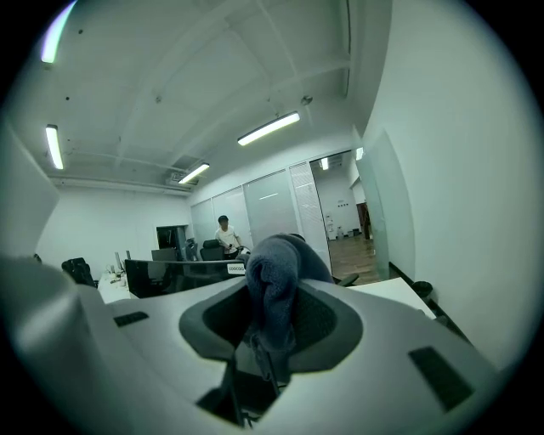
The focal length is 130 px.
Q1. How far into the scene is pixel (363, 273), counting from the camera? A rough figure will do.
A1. Around 198 cm.

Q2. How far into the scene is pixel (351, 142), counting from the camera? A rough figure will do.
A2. Around 195 cm.

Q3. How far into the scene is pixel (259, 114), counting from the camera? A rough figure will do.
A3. Around 238 cm.

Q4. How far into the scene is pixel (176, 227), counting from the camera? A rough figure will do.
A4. Around 378 cm.

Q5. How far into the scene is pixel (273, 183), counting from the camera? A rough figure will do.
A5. Around 276 cm.

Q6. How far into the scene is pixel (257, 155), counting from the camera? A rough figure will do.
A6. Around 291 cm.

